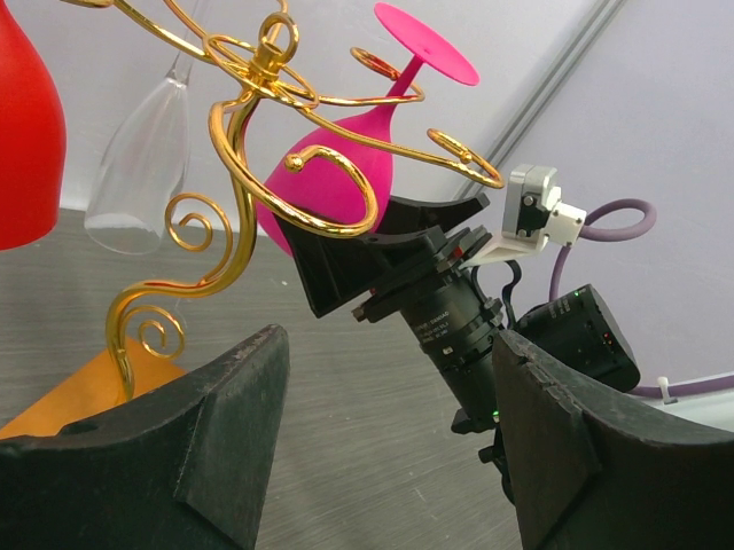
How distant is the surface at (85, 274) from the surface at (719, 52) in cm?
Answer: 87.8
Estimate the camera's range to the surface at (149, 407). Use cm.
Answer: 8.7
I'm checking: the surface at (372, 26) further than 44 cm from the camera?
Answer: Yes
